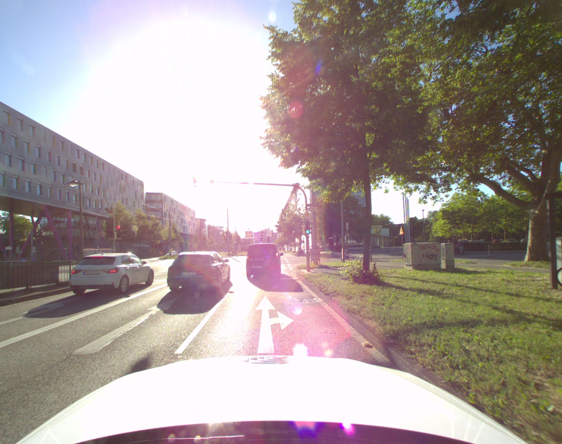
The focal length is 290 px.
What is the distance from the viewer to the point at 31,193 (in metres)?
52.9

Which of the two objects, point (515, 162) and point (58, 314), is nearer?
point (58, 314)

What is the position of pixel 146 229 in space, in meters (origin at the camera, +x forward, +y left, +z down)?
(76.19, 37.02, 1.98)

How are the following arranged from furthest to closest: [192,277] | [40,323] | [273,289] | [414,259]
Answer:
[414,259] > [273,289] > [192,277] > [40,323]

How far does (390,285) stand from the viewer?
9745 millimetres

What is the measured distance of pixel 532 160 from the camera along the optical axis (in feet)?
59.6

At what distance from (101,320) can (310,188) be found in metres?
8.62

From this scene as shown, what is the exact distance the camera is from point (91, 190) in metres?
73.2

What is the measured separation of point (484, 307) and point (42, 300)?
11.7 m

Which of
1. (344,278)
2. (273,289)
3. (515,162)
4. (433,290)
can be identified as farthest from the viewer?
(515,162)

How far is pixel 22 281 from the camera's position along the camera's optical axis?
28.9 ft

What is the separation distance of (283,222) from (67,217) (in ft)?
163

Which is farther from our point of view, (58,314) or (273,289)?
(273,289)

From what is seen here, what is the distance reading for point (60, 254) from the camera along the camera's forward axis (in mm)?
67787

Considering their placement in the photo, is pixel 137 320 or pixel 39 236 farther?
pixel 39 236

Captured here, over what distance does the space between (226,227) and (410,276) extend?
60286 mm

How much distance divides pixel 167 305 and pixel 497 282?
10173mm

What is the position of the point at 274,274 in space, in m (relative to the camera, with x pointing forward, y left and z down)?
(14.24, 0.35, 2.62)

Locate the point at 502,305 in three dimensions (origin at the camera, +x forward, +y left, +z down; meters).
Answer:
(6.45, -4.76, 1.82)

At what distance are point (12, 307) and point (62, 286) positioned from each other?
3.48 m

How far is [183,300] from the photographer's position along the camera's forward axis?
8.23 meters

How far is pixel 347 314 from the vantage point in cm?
588

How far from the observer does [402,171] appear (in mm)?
9164
